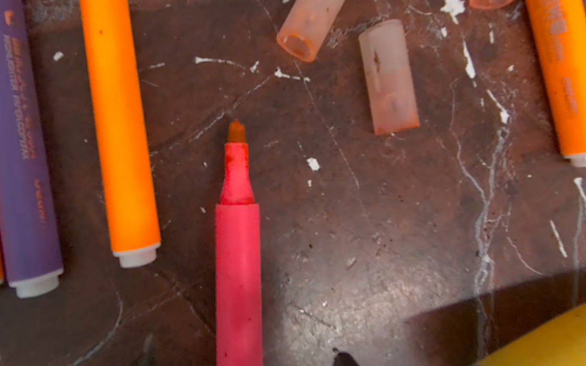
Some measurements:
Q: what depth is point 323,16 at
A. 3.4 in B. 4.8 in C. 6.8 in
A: B
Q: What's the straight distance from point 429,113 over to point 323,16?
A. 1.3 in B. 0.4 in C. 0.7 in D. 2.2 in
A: D
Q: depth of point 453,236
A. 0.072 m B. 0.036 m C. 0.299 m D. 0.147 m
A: D
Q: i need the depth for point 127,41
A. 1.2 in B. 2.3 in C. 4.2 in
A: C
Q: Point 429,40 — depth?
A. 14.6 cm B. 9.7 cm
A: A
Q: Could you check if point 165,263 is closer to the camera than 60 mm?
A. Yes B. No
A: B
